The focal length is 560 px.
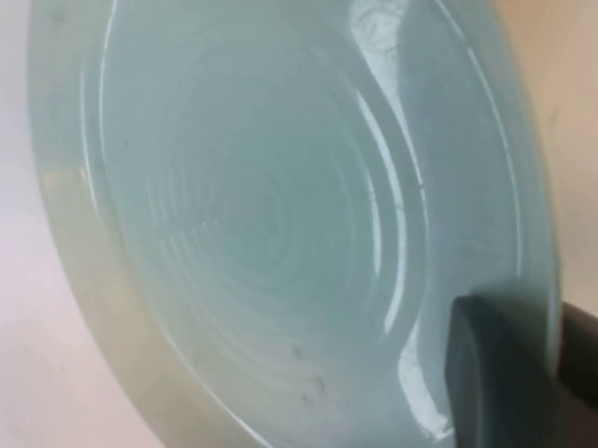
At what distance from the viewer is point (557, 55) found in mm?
151

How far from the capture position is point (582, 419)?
70 millimetres

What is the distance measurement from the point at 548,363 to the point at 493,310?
1.4 centimetres

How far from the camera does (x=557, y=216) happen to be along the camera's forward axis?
0.498ft

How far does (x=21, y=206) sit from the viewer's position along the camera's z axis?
0.26 meters

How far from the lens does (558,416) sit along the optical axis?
71 mm

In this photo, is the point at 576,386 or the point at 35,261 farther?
the point at 35,261

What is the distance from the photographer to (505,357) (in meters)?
0.09

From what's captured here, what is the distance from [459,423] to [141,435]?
0.553 ft

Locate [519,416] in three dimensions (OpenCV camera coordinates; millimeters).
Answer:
(28, 23, 71)

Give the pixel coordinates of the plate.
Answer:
(263, 215)

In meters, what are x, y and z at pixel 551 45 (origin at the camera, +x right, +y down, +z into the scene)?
(0.069, -0.049, 0.151)

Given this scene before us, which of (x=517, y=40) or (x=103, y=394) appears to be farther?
(x=103, y=394)

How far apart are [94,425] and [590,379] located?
0.22 m

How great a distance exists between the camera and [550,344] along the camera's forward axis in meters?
0.11

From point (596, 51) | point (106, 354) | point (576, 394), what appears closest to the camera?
point (576, 394)

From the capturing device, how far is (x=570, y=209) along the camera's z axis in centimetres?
15.2

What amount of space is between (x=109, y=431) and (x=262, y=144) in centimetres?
15.5
